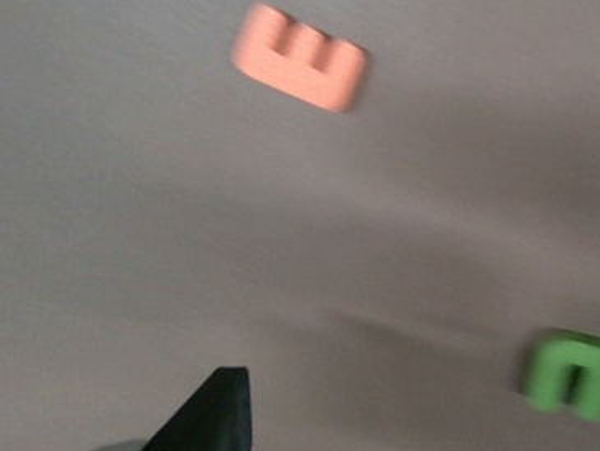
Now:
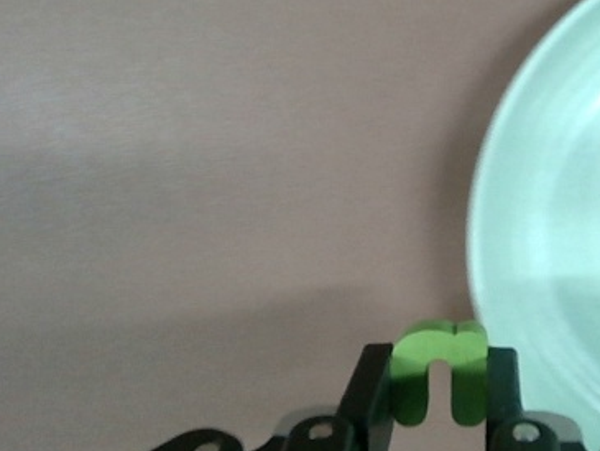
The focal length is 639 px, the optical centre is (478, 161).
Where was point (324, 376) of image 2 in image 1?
out of view
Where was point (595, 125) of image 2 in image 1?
out of view
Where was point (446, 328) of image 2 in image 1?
moved
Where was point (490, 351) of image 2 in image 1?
on the gripper
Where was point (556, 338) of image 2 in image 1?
out of view
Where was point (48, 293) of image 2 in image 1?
out of view
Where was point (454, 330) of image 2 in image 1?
moved
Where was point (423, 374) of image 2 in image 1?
moved
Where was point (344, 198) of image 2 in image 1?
out of view
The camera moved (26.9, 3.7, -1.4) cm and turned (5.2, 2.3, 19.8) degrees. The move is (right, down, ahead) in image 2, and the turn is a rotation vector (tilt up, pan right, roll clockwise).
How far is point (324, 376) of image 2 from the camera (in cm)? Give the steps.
Same point in image 1: out of view, so can't triangulate
Estimated depth ≈ 22.6 cm
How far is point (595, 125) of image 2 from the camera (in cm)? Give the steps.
Same point in image 1: out of view, so can't triangulate
Estimated depth ≈ 22.7 cm
